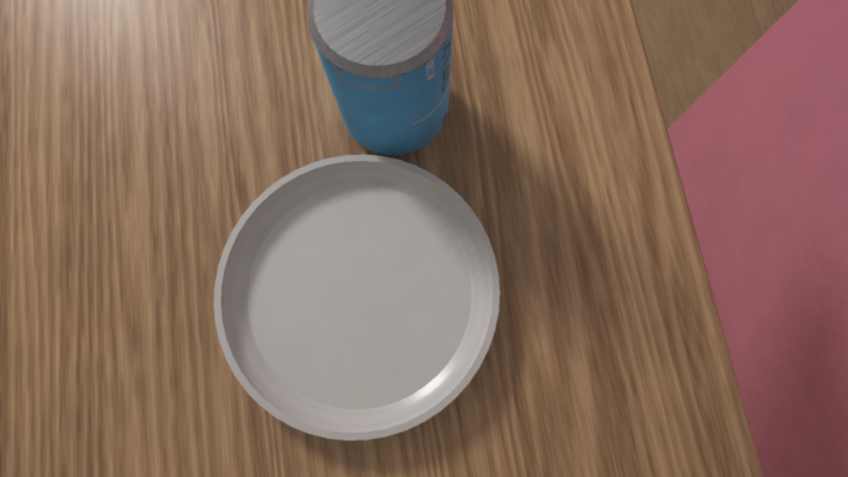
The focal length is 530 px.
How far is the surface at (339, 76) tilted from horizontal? Around 90°.
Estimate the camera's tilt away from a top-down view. Around 13°.
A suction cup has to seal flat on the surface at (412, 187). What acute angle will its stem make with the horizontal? Around 55°.
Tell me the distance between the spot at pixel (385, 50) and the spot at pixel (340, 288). Around 15 cm.
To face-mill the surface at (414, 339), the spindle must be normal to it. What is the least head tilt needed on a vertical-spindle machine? Around 0°.
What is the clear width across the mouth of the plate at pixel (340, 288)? Around 17 cm.
